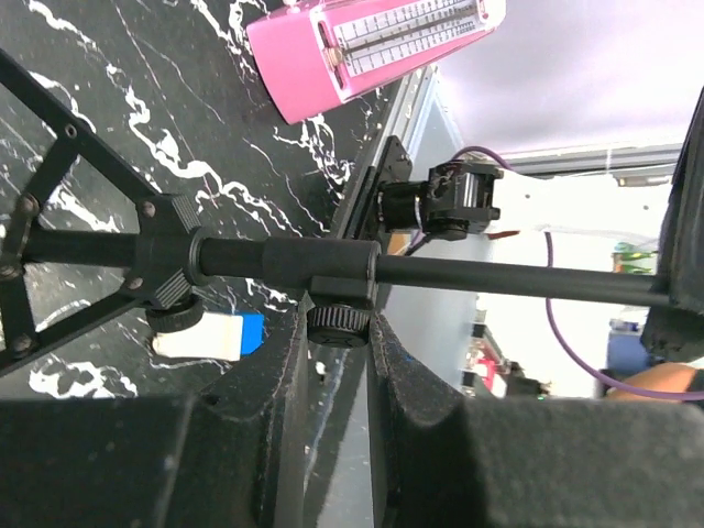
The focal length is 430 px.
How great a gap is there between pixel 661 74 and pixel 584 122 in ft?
0.421

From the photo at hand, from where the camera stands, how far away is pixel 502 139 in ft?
2.648

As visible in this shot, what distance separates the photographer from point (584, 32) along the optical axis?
1.917ft

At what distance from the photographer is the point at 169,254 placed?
0.156 m

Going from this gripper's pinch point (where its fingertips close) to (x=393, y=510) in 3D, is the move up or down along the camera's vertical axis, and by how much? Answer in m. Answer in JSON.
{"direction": "down", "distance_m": 0.018}

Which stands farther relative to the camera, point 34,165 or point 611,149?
point 611,149

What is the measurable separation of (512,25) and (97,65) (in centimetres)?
56.0

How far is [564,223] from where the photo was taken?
1.509 feet

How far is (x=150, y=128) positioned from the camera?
0.306m

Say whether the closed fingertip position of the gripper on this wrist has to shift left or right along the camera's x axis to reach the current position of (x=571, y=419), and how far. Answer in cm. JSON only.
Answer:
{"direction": "right", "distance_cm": 2.0}

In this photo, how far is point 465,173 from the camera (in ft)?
1.559

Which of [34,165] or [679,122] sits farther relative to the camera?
[679,122]

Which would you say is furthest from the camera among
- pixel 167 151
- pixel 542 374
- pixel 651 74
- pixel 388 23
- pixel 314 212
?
pixel 542 374

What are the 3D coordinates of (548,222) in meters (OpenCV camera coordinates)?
(0.221, -0.048, 0.463)

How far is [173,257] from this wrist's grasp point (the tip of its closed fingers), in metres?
0.064

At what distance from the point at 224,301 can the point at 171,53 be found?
19.7cm

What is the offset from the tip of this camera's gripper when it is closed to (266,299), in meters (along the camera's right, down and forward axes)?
(-0.071, 0.012, 0.259)

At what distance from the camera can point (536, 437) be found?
3.2cm

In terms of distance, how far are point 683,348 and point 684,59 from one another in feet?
2.107

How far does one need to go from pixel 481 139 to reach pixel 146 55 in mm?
663

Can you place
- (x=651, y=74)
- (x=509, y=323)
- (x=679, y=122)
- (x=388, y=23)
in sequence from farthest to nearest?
(x=509, y=323), (x=679, y=122), (x=651, y=74), (x=388, y=23)

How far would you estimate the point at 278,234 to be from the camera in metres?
0.419

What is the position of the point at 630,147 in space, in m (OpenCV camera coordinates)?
(0.491, -0.205, 0.729)

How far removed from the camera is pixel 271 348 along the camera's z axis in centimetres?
10.6

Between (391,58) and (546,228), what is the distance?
0.249 metres

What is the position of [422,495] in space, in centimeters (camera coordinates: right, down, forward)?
(0.9, 2.5, 4.7)

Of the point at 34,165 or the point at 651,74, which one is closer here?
the point at 34,165
